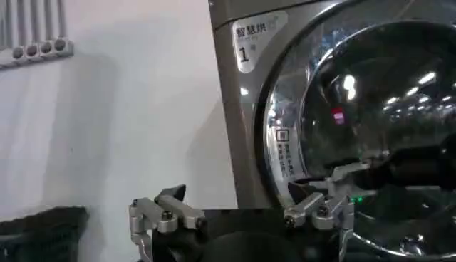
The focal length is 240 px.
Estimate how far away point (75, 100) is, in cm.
139.9
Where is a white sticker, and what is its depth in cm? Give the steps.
Position in the image: (255, 29)
Endpoints: (235, 22), (267, 44)
Span in pixels = √((267 − 235)² + (44 − 22)²) = 39 px
Actual span ≈ 8.9 cm
Distance from the camera = focal length × actual span / span in pixels = 240 × 8.9 / 39 = 54.8 cm
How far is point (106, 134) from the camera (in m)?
1.351
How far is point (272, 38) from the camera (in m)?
0.507
